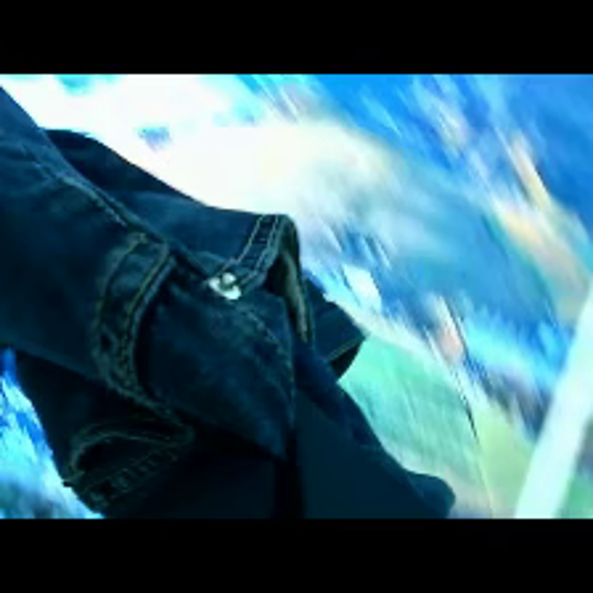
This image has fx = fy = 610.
How far back from the lens is the spot at (x=393, y=109)?
19.2 in
Determine the distance from the spot at (x=345, y=186) to the spot at (x=393, y=109).
3.0 in
What's the length of the vector from the spot at (x=337, y=157) to the spot at (x=345, y=178)?
0.7 in
